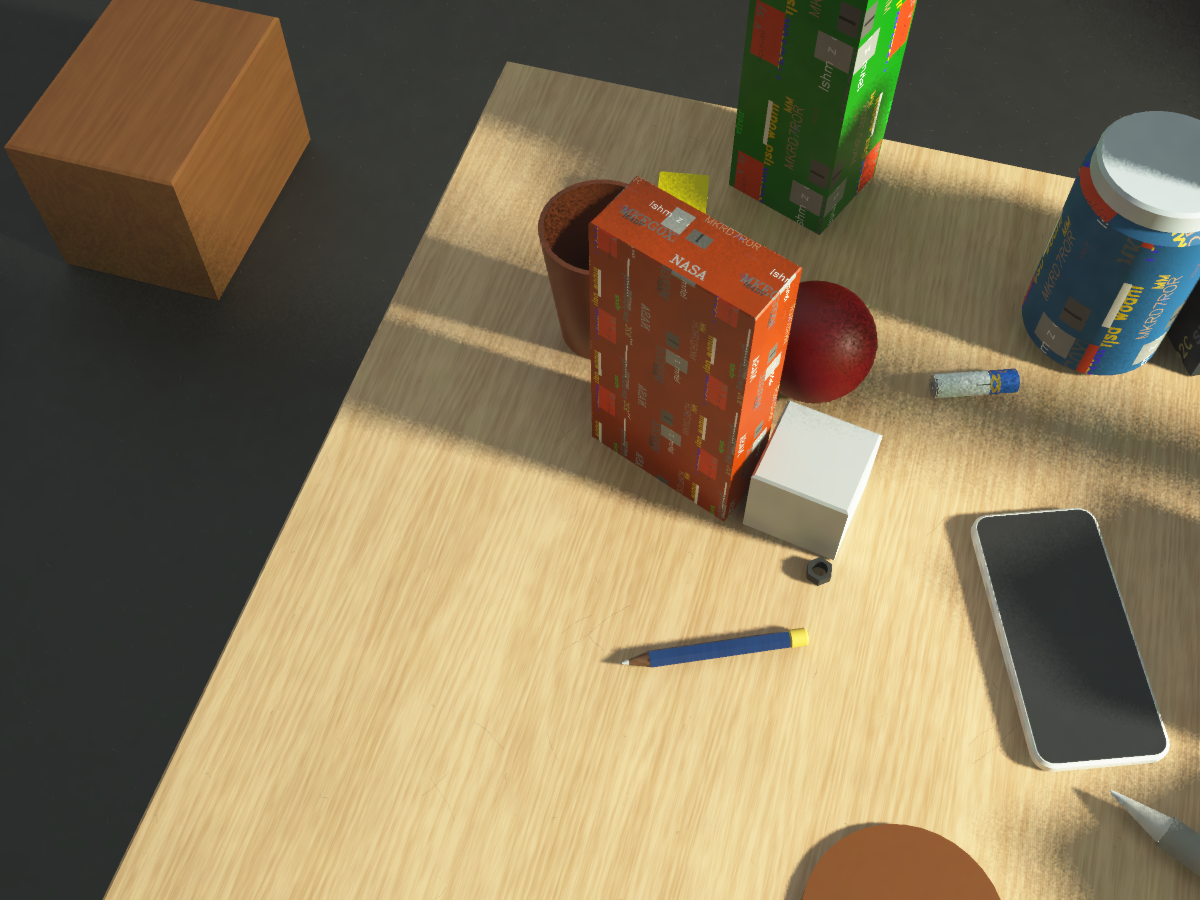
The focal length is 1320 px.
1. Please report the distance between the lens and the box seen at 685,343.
632 mm
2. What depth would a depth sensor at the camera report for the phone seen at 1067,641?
692 mm
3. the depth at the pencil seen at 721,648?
689 mm
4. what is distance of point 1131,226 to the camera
688 mm
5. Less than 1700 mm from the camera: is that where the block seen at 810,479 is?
yes
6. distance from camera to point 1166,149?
694 mm
